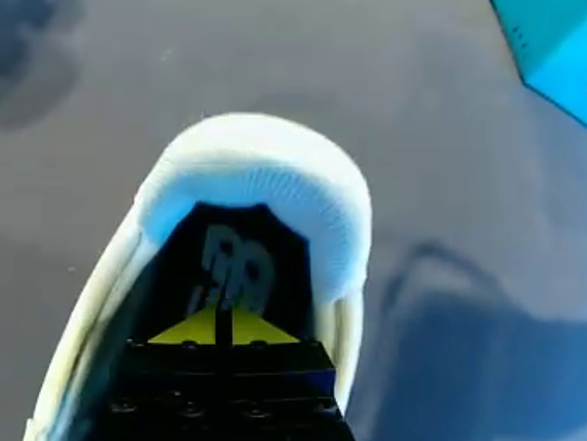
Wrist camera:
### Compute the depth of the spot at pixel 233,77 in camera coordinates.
About 7.8 inches.

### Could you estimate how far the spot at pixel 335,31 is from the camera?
About 9.2 inches.

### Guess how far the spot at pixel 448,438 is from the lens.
About 6.9 inches.

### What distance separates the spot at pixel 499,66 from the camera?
About 11.3 inches.

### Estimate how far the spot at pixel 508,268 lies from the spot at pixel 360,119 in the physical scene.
About 5.8 inches.

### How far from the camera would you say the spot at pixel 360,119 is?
About 8.5 inches.

